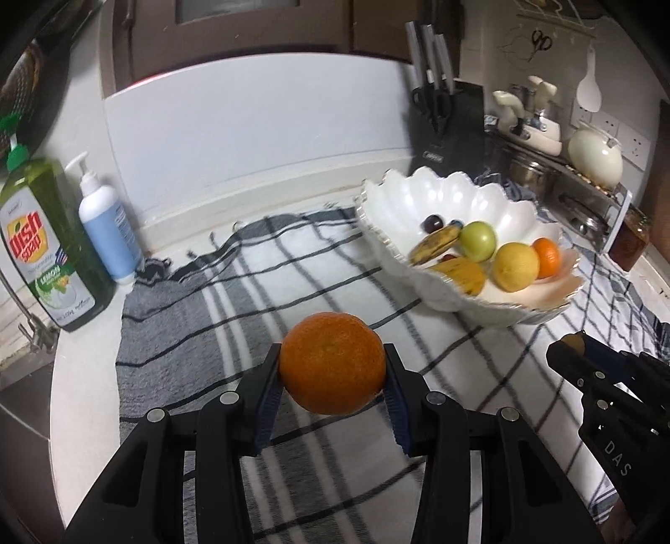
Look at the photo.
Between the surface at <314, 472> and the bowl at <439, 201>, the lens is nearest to the surface at <314, 472>.
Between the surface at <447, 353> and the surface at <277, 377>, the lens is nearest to the surface at <277, 377>.
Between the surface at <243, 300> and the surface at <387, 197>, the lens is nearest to the surface at <243, 300>.
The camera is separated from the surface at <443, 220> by 0.313 meters.
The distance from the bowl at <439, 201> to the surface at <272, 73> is 0.312 meters.
